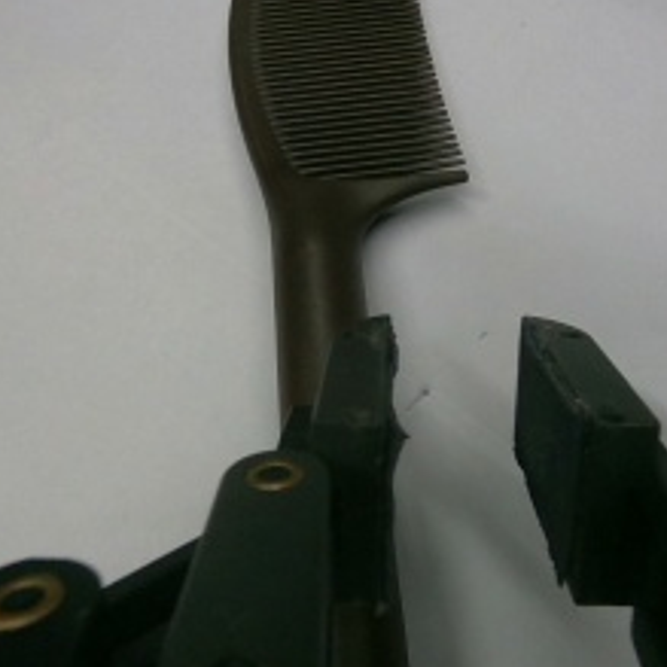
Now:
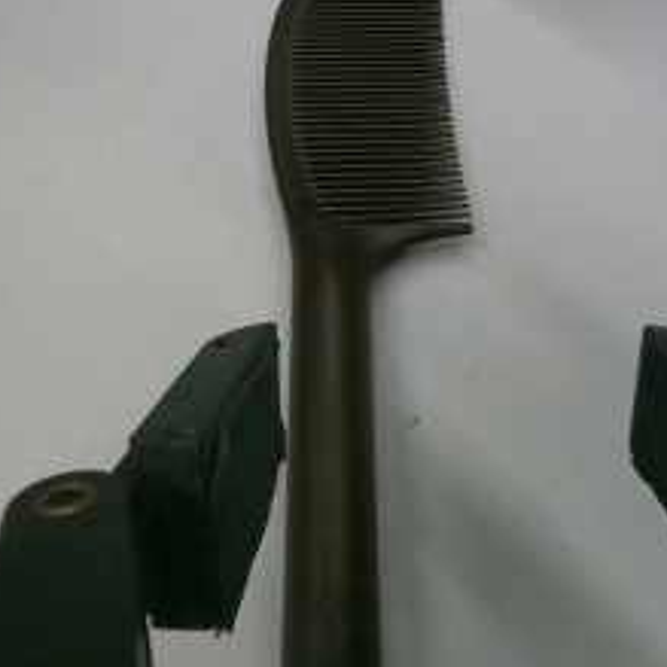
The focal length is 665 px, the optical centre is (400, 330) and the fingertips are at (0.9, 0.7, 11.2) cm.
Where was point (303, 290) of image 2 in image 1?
[284, 258]
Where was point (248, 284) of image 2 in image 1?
[227, 264]
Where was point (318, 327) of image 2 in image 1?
[304, 292]
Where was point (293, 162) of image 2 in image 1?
[264, 126]
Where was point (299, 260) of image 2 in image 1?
[278, 226]
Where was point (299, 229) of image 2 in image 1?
[275, 193]
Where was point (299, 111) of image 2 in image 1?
[268, 74]
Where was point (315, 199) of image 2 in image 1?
[290, 161]
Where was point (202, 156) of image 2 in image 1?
[168, 136]
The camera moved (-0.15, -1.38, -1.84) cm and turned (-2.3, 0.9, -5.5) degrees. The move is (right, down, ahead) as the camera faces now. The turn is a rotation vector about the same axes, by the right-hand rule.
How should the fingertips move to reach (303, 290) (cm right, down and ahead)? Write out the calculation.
In image 1: (284, 258)
Lens distortion: small
With the camera's turn undone = (284, 258) rotated by (2.3, -0.9, 5.5) degrees = (281, 219)
Shift in y = 219 - 290 = -71 px
Pixels from centre = 219 - 330 = -111 px
Depth = (focal length · move down - pixels from centre · move ahead) / shift = (665 · (-1.38) - (-111) · (-1.84)) / (-71) = (-917.7 - 204.24) / (-71) = -1121.94 / (-71) = 15.8 cm
Right of the camera = (x - centre x) · depth / focal length = (303 - 400) · 15.8 / 665 = -2.3 cm
Down from the camera = (y - centre y) · depth / focal length = (290 - 330) · 15.8 / 665 = -1.0 cm
From the fingertips = (right, down, depth) - fingertips = (-2.3, -1.0, 15.8) - (0.9, 0.7, 11.2) = (-3.2, -1.7, 4.6) cm
Between the fingers? no
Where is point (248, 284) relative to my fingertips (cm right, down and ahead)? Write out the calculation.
In image 1: (227, 264)
Lens distortion: small
With the camera's turn undone = (227, 264) rotated by (2.3, -0.9, 5.5) degrees = (223, 220)
Shift in y = 220 - 284 = -64 px
Pixels from centre = 220 - 330 = -110 px
Depth = (focal length · move down - pixels from centre · move ahead) / shift = (665 · (-1.38) - (-110) · (-1.84)) / (-64) = (-917.7 - 202.4) / (-64) = -1120.1 / (-64) = 17.5 cm
Right of the camera = (x - centre x) · depth / focal length = (248 - 400) · 17.5 / 665 = -4.0 cm
Down from the camera = (y - centre y) · depth / focal length = (284 - 330) · 17.5 / 665 = -1.2 cm
From the fingertips = (right, down, depth) - fingertips = (-4.0, -1.2, 17.5) - (0.9, 0.7, 11.2) = (-4.9, -1.9, 6.3) cm
Between the fingers? no
